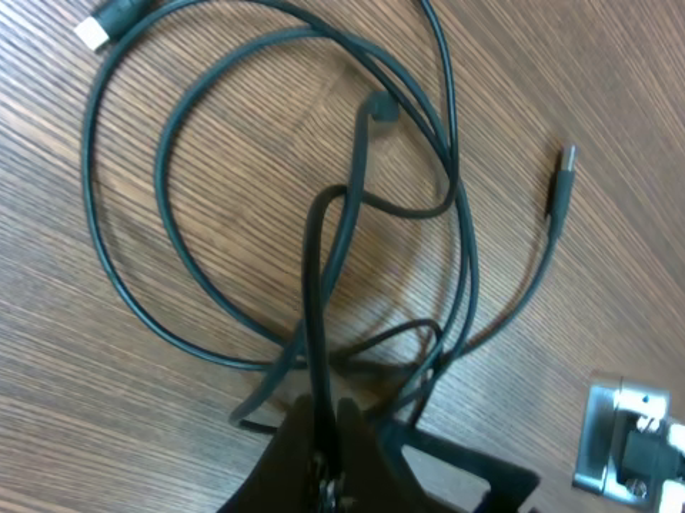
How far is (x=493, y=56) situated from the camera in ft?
0.715

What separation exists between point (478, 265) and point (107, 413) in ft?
0.615

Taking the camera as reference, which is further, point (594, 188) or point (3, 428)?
point (594, 188)

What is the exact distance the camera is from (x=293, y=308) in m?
0.209

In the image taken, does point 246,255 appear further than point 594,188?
No

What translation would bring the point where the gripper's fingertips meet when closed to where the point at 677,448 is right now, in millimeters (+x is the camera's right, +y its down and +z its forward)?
(104, 24, 45)

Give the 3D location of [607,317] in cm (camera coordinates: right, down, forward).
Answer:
(17.0, 3.9, 30.0)

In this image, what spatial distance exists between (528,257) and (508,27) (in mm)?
118

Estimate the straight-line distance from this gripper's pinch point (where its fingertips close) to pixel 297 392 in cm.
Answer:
13.1

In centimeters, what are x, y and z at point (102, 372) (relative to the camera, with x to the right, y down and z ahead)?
(-9.7, 4.7, 18.2)

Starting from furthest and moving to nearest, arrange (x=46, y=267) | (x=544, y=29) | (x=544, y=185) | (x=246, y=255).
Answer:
(x=544, y=185) > (x=544, y=29) > (x=246, y=255) > (x=46, y=267)

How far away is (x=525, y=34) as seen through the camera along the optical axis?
222 millimetres

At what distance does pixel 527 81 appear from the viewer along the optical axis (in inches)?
9.01

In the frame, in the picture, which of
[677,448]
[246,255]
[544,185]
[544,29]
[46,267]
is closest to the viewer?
[677,448]

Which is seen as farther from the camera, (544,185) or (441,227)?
(544,185)

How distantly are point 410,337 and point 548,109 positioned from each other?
0.137m

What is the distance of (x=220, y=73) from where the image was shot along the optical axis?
6.78 inches

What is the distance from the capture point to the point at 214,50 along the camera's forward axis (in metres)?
0.170

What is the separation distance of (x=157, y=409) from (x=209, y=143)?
0.376ft

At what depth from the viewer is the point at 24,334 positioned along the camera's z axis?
0.549 ft

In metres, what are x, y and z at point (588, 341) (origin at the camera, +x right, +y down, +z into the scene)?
(0.158, 0.054, 0.299)

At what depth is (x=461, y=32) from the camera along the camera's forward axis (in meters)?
0.208

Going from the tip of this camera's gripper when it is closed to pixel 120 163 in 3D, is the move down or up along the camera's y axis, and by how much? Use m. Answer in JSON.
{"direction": "up", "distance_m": 0.068}

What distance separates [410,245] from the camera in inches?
8.89

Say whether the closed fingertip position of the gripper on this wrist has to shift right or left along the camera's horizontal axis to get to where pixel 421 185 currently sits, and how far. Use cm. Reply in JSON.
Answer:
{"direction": "right", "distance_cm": 4.1}

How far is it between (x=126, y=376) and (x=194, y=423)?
0.038 meters

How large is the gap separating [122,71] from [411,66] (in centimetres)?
11.7
